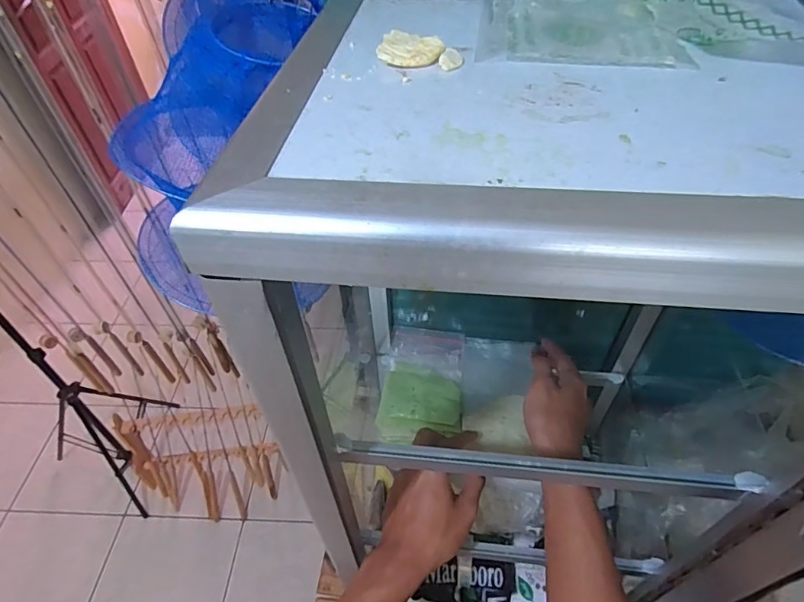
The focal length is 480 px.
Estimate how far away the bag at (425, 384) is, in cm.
62.0
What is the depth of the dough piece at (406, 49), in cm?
27.2
